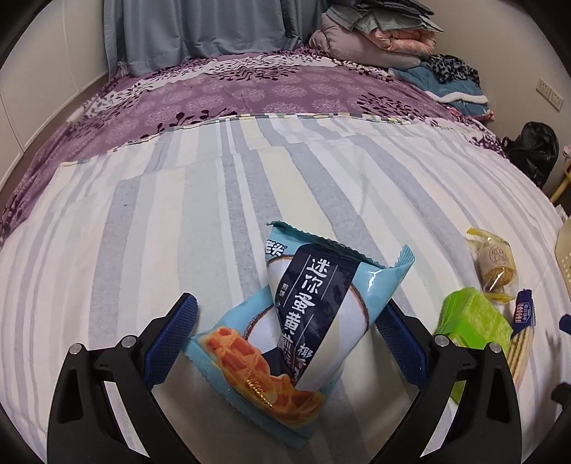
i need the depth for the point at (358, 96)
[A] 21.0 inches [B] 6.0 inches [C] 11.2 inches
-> [A]
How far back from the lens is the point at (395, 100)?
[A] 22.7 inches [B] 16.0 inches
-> [A]
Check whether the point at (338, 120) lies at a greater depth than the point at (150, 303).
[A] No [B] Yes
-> [B]
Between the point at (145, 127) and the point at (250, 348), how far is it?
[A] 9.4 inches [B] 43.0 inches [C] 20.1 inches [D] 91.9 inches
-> [C]
